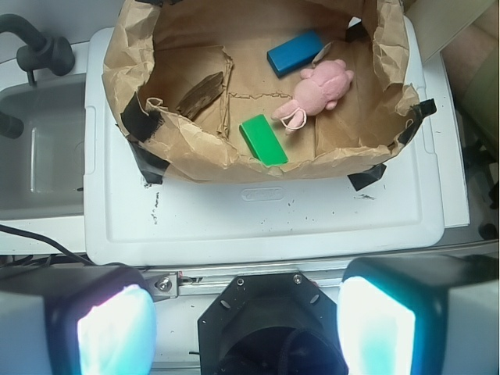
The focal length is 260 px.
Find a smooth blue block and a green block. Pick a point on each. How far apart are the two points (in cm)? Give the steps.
Smooth blue block: pixel (298, 52), depth ≈ 28.6 cm
Green block: pixel (258, 133), depth ≈ 27.9 cm
Offset in the image plane ≈ 10.5 cm
Depth offset = 28.6 - 27.9 = 0.7 cm
Straight-line distance = √(offset in the image plane² + depth offset²) = √(10.5² + 0.7²) = 10.5 cm
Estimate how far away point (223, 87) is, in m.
0.293
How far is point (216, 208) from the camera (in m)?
0.283
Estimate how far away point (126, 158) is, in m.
0.289
